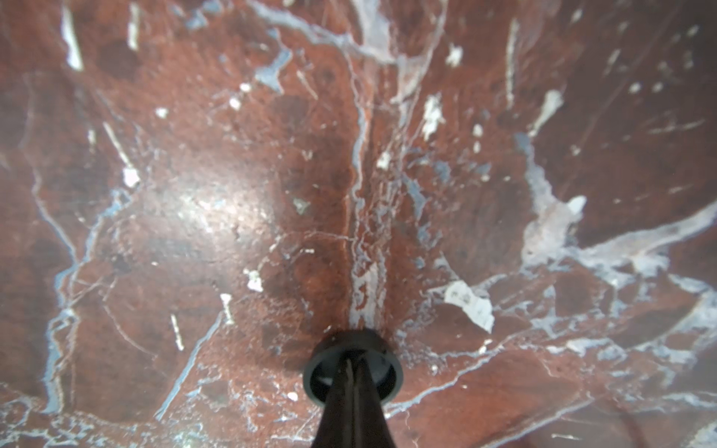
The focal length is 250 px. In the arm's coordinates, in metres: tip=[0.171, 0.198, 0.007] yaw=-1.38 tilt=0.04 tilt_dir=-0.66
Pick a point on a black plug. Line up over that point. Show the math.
Black plug: pixel (317, 364)
Where the gripper would land: (351, 363)
Offset right in the image ≈ -0.013 m
Offset up in the image ≈ 0.009 m
Image right, in the arm's axes = (cos(yaw), sin(yaw)) = (cos(-1.38), sin(-1.38)) = (0.190, -0.982)
Image up, in the arm's axes = (-sin(yaw), cos(yaw)) = (0.982, 0.190)
Move = offset right * image right + offset up * image up = -0.013 * (0.190, -0.982) + 0.009 * (0.982, 0.190) = (0.006, 0.014) m
Goal = tip + move = (0.171, 0.198) + (0.006, 0.014) = (0.177, 0.212) m
Length of the move = sqrt(0.006^2 + 0.014^2) = 0.015 m
Already lined up (within 0.02 m)? 0.015 < 0.02, so yes
